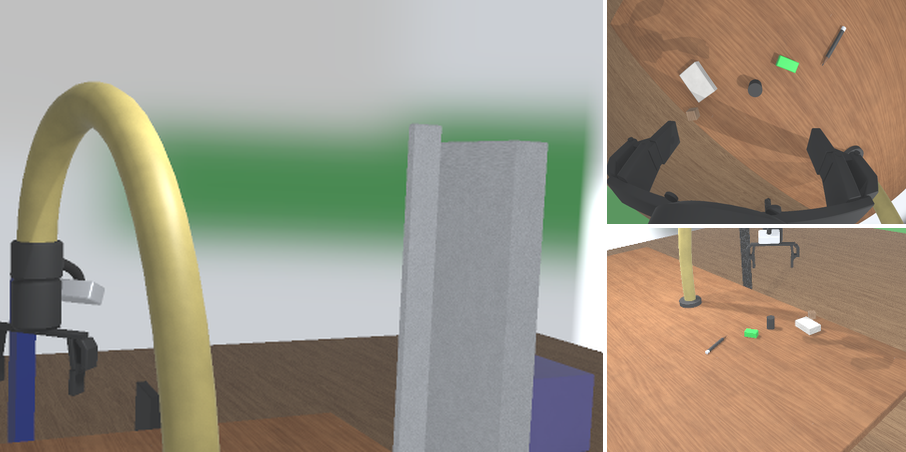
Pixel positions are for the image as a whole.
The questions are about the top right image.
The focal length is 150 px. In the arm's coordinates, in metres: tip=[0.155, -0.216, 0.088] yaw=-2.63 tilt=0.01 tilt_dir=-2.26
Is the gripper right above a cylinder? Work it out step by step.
Cylinder: pixel (754, 88)
Spot straight below the gripper: (750, 85)
Offset right in the picture ~ 0.010 m
Offset up in the picture ~ -0.005 m
Picture right, in the arm's axes = (cos(yaw), sin(yaw)) = (cos(-2.63), sin(-2.63)) = (-0.872, -0.490)
Picture up, in the arm's axes = (-sin(yaw), cos(yaw)) = (0.490, -0.872)
Move = offset right * picture right + offset up * picture up = 0.010 * (-0.872, -0.490) + (-0.005) * (0.490, -0.872) = (-0.011, -0.001) m
Goal = tip + move = (0.155, -0.216) + (-0.011, -0.001) = (0.144, -0.217) m
Distance to move = sqrt((-0.011)**2 + (-0.001)**2) = 0.011 m
Lined up (within 0.02 m)? 0.011 < 0.02, so yes
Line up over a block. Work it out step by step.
Block: pixel (786, 64)
Spot straight below the gripper: (750, 85)
Offset right in the picture ~ 0.072 m
Offset up in the picture ~ 0.045 m
Picture right, in the arm's axes = (cos(yaw), sin(yaw)) = (cos(-2.63), sin(-2.63)) = (-0.872, -0.490)
Picture up, in the arm's axes = (-sin(yaw), cos(yaw)) = (0.490, -0.872)
Move = offset right * picture right + offset up * picture up = 0.072 * (-0.872, -0.490) + 0.045 * (0.490, -0.872) = (-0.041, -0.075) m
Goal = tip + move = (0.155, -0.216) + (-0.041, -0.075) = (0.114, -0.291) m
Distance to move = sqrt((-0.041)**2 + (-0.075)**2) = 0.085 m
Lined up before the move (within 0.02 m)? 0.085 >= 0.02, so no
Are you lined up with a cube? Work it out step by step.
Cube: pixel (692, 114)
Spot straight below the gripper: (750, 85)
Offset right in the picture ~ -0.133 m
Offset up in the picture ~ -0.076 m
Picture right, in the arm's axes = (cos(yaw), sin(yaw)) = (cos(-2.63), sin(-2.63)) = (-0.872, -0.490)
Picture up, in the arm's axes = (-sin(yaw), cos(yaw)) = (0.490, -0.872)
Move = offset right * picture right + offset up * picture up = -0.133 * (-0.872, -0.490) + (-0.076) * (0.490, -0.872) = (0.079, 0.131) m
Goal = tip + move = (0.155, -0.216) + (0.079, 0.131) = (0.234, -0.085) m
Distance to move = sqrt(0.079**2 + 0.131**2) = 0.153 m
Lined up (within 0.02 m)? 0.153 >= 0.02, so no
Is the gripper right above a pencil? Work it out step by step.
Pencil: pixel (834, 44)
Spot straight below the gripper: (750, 85)
Offset right in the picture ~ 0.182 m
Offset up in the picture ~ 0.104 m
Picture right, in the arm's axes = (cos(yaw), sin(yaw)) = (cos(-2.63), sin(-2.63)) = (-0.872, -0.490)
Picture up, in the arm's axes = (-sin(yaw), cos(yaw)) = (0.490, -0.872)
Move = offset right * picture right + offset up * picture up = 0.182 * (-0.872, -0.490) + 0.104 * (0.490, -0.872) = (-0.108, -0.180) m
Goal = tip + move = (0.155, -0.216) + (-0.108, -0.180) = (0.047, -0.396) m
Distance to move = sqrt((-0.108)**2 + (-0.180)**2) = 0.210 m
Lined up (within 0.02 m)? 0.210 >= 0.02, so no
